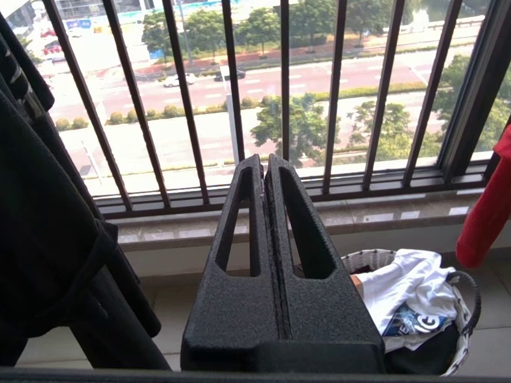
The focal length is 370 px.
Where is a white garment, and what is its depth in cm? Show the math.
Position in the image: (408, 296)
Endpoints: (395, 254), (431, 336)
Span in pixels = sqrt((431 - 395)**2 + (336 - 254)**2) = 90 px
Actual span ~ 21.1 cm
Depth = focal length * actual span / span in pixels = 370 * 21.1 / 90 = 86.7 cm
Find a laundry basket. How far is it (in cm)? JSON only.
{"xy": [375, 258], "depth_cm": 102.2}
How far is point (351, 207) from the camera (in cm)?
121.4
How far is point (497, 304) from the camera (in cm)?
119.4
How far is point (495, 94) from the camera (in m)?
0.99
